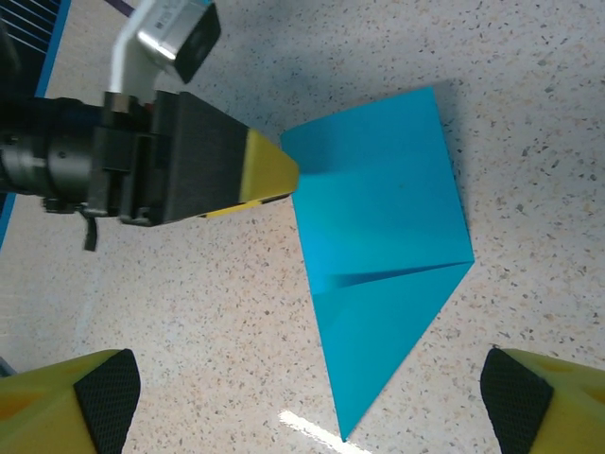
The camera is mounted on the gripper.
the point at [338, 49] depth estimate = 28.8 cm
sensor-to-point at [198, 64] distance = 22.4 cm
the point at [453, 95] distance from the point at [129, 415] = 23.6 cm
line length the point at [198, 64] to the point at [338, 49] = 11.8 cm
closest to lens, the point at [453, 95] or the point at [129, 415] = the point at [129, 415]
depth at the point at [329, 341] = 24.0 cm
